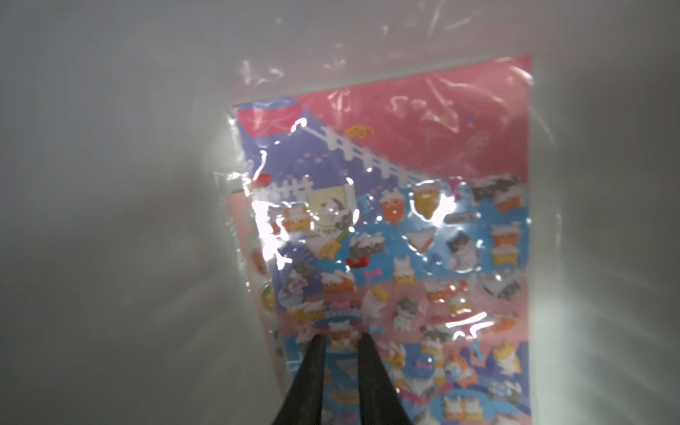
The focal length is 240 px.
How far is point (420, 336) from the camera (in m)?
0.095
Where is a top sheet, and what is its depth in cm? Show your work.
Location: (404, 258)
Edges: (258, 240), (527, 240)
Size in pixels = 527 - 258 = 269 px
True size ~ 10.4 cm
Distance = focal length * true size / size in pixels = 240 * 10.4 / 269 = 9.3 cm
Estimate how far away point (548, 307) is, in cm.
9.9
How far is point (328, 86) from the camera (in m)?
0.084
